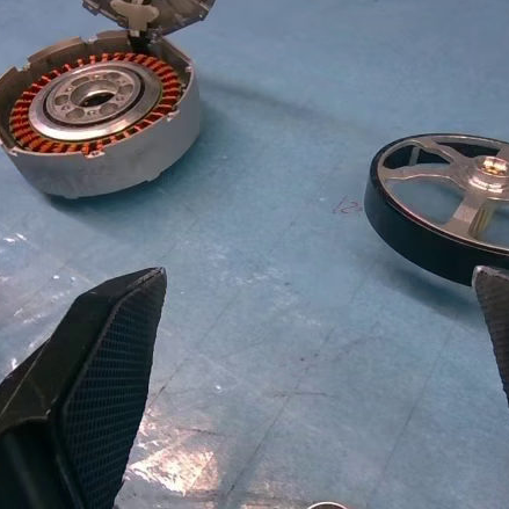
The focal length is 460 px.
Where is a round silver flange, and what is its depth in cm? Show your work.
Pixel: (92, 102)
Edge pixels: (30, 122), (158, 80)
Apparent size = √((158 - 30)² + (122 - 80)²) = 135 px
Real size ≈ 6.3 cm
Distance = focal length × real size / apparent size = 460 × 6.3 / 135 = 21.5 cm
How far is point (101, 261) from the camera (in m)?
0.193
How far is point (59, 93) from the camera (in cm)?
22.1
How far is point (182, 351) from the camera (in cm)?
16.7
